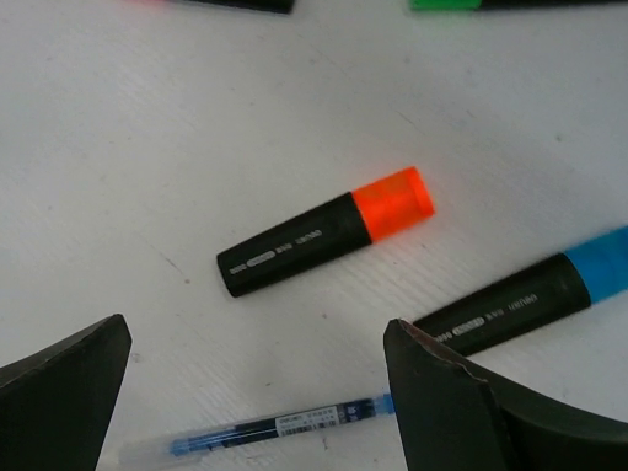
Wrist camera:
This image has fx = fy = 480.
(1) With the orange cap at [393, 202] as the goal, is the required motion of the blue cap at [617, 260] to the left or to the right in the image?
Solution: left
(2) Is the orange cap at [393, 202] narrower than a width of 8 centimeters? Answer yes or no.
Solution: yes
